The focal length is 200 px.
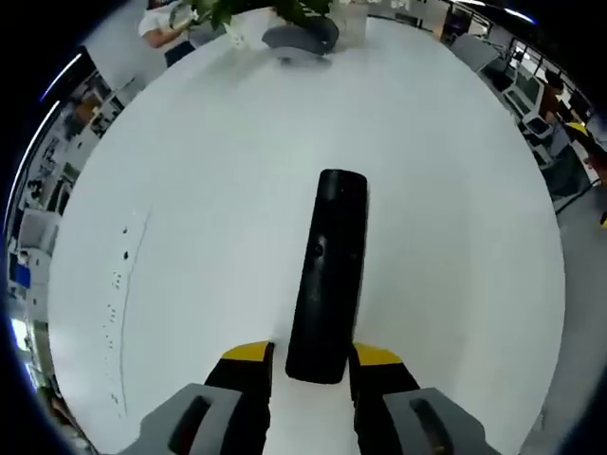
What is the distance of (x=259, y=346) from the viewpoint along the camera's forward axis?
9.4cm

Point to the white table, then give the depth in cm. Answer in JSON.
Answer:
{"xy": [190, 190], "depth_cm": 17.2}

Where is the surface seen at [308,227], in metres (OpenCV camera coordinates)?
(-0.004, -0.013, 0.152)

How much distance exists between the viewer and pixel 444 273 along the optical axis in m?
0.134

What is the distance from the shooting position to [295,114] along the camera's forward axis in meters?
0.193

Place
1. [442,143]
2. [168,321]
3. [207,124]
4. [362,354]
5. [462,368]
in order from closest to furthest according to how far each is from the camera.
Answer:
1. [362,354]
2. [462,368]
3. [168,321]
4. [442,143]
5. [207,124]

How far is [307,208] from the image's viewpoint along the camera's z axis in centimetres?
15.7

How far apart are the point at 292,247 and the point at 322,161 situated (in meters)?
0.083

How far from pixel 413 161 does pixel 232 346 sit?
227 mm

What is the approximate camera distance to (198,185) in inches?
6.80

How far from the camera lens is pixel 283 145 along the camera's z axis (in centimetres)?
17.9

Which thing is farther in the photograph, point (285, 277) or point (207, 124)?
point (207, 124)

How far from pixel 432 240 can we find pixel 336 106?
181mm

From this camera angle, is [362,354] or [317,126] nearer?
[362,354]

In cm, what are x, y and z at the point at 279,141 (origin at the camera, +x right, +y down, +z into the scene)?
(-3.4, -10.3, 18.1)

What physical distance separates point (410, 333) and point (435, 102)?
0.998ft

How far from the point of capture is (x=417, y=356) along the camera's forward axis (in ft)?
0.386

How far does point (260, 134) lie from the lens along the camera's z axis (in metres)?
0.187
